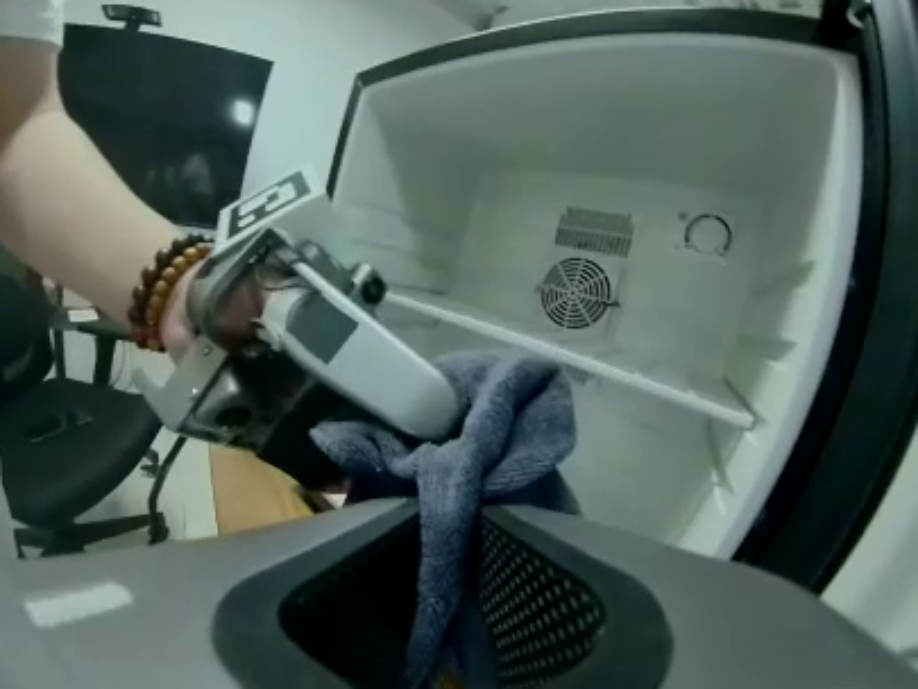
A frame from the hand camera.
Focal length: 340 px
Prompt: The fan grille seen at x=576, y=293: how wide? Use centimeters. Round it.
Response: 8 cm

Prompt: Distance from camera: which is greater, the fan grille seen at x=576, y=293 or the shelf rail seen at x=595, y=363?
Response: the fan grille

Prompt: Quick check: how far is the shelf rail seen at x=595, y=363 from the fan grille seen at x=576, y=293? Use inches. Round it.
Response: 7 in

